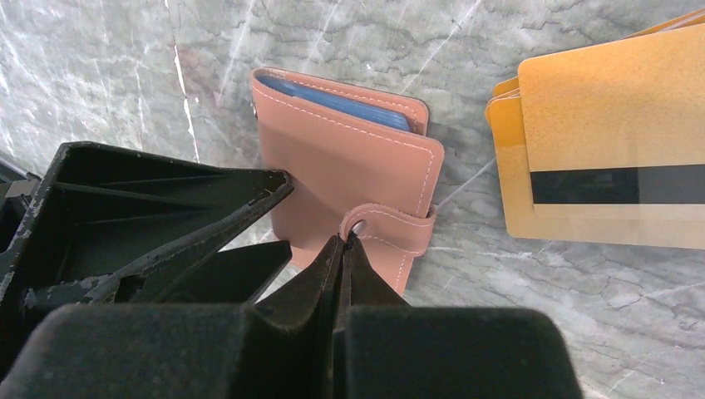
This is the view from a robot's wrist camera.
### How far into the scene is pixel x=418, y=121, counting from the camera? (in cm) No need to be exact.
13 centimeters

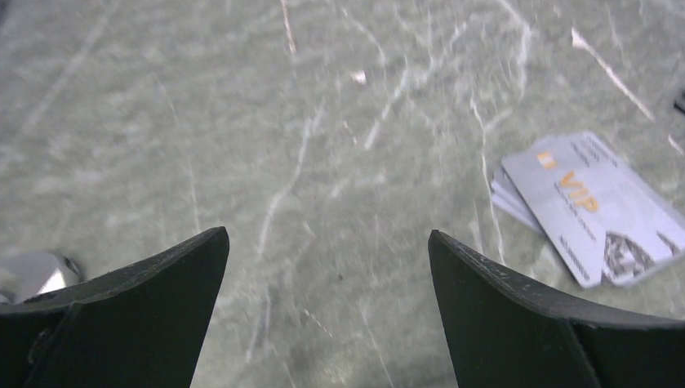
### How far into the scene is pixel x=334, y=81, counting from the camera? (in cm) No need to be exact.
28 centimeters

